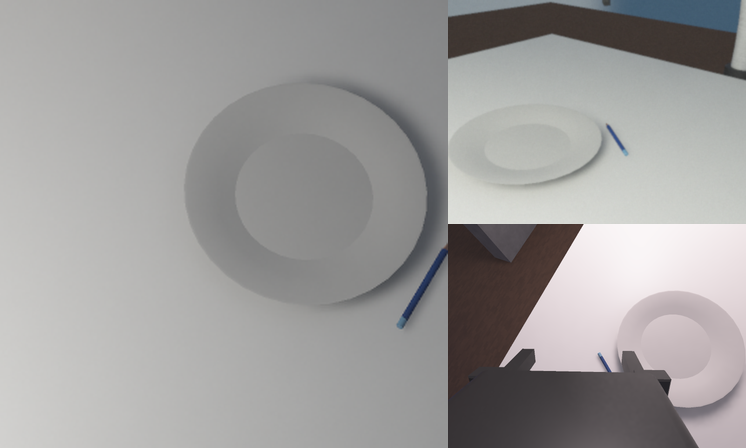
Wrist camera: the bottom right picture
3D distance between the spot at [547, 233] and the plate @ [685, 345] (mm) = 1637
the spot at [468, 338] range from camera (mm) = 1306
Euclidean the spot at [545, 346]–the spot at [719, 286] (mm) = 452
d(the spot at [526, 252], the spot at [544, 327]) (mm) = 1371
